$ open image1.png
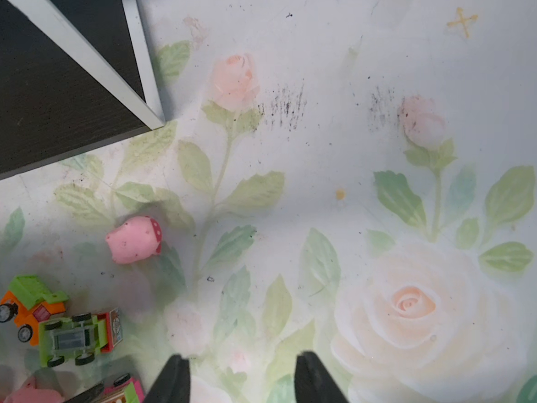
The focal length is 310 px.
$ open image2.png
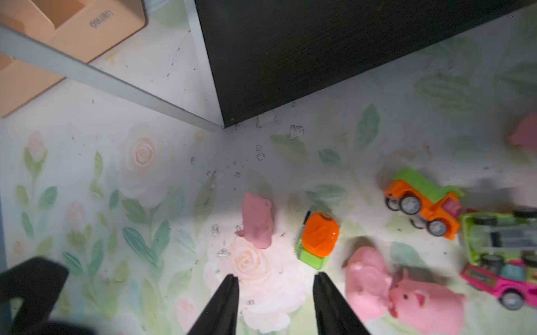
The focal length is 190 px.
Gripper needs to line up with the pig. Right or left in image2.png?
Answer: right
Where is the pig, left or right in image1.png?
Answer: left
